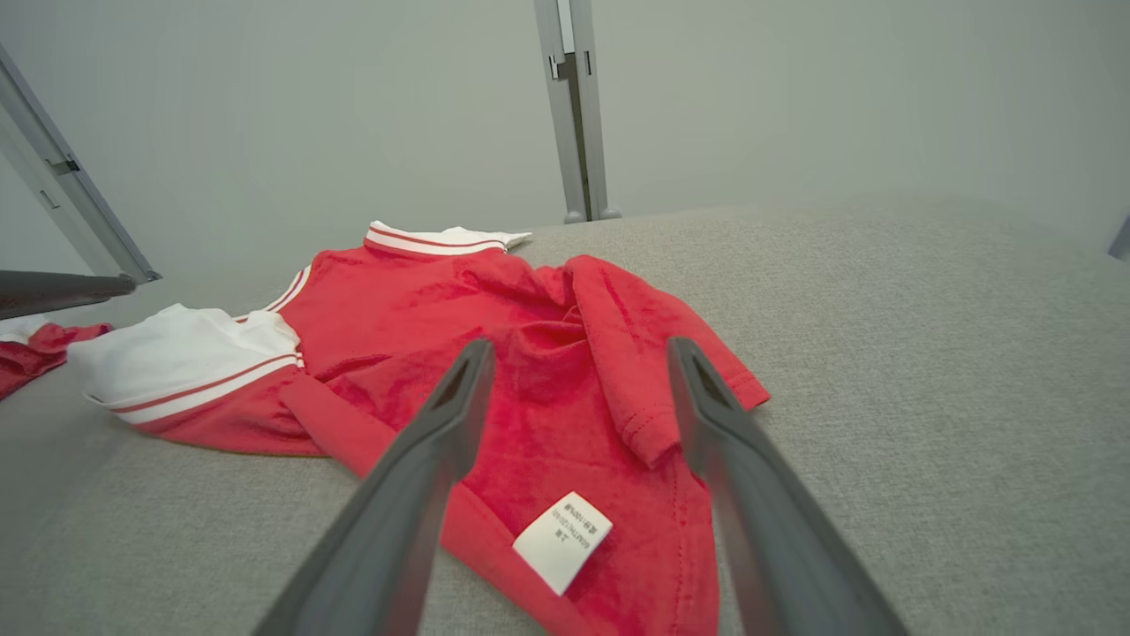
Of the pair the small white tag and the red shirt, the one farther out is the red shirt.
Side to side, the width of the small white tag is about 1.2 inches.
